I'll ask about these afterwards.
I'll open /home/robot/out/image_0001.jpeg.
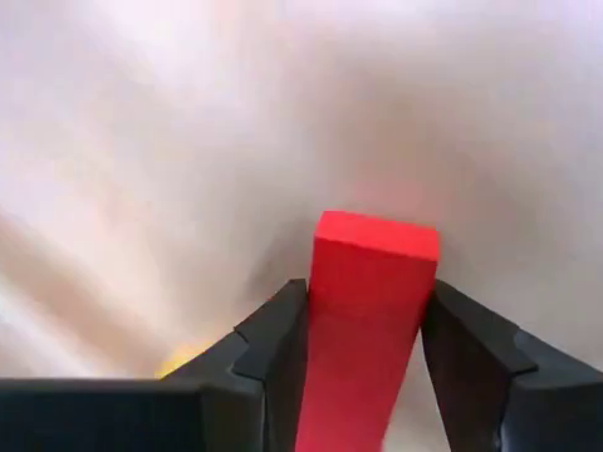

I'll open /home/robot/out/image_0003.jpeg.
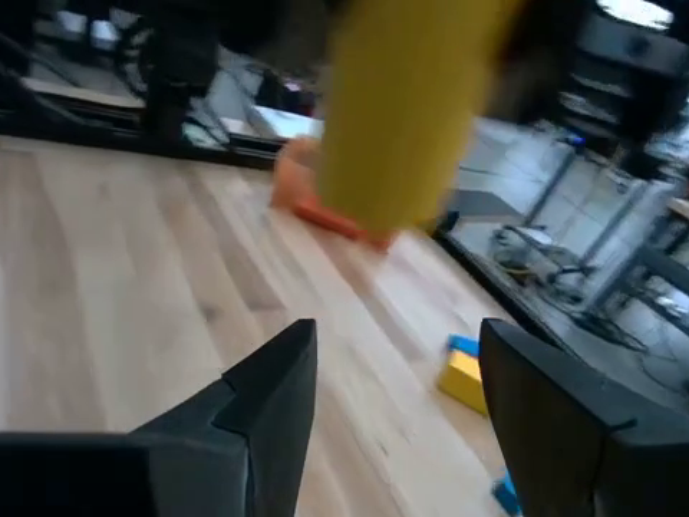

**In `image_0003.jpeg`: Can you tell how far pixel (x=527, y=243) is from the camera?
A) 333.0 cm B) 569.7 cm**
A

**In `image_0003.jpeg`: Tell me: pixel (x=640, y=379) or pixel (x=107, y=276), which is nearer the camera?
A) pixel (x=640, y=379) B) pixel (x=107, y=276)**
B

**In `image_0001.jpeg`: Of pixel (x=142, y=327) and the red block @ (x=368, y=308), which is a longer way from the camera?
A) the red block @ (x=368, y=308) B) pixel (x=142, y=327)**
B

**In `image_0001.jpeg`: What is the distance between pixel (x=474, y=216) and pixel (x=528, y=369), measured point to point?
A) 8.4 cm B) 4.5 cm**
B

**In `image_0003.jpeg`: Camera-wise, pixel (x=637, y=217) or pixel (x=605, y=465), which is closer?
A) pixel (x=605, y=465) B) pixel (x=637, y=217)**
A

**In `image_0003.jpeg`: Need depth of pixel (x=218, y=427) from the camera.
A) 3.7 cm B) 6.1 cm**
B

